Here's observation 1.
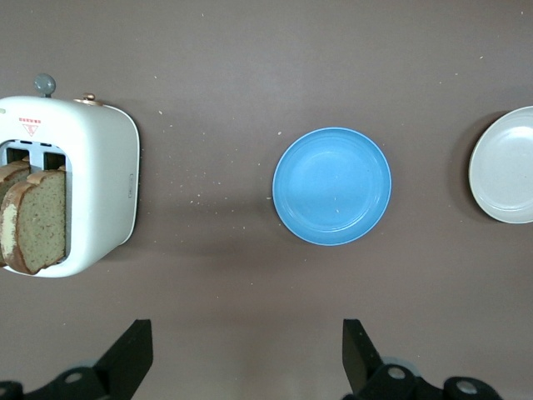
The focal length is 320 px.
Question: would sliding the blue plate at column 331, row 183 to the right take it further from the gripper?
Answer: Yes

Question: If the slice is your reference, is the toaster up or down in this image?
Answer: Up

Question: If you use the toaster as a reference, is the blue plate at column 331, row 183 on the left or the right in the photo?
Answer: Right

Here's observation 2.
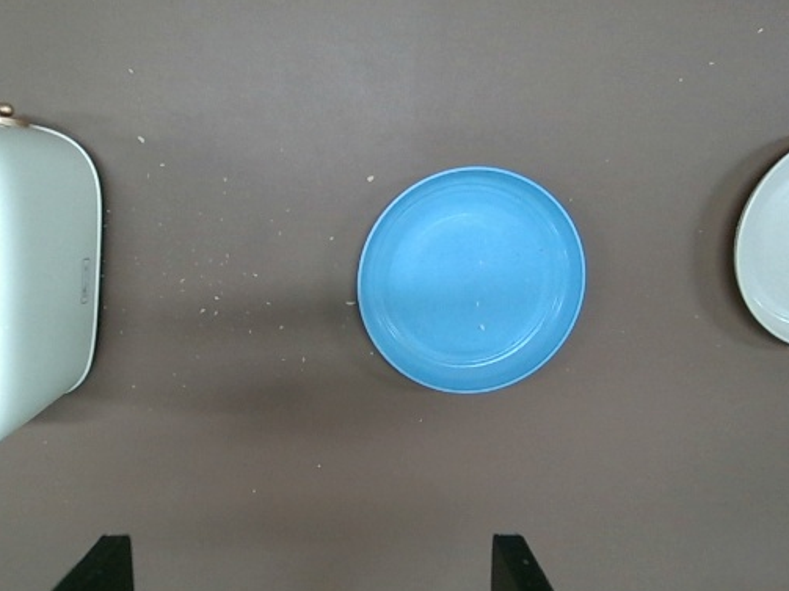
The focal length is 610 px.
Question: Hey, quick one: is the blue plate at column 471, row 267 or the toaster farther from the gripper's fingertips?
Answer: The blue plate

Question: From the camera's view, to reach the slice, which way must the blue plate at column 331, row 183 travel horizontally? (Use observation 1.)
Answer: Left

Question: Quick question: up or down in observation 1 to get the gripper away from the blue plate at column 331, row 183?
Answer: Down

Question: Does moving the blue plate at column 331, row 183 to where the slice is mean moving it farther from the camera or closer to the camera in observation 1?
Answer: Closer

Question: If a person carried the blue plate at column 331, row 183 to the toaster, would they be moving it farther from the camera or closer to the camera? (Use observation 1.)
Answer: Closer

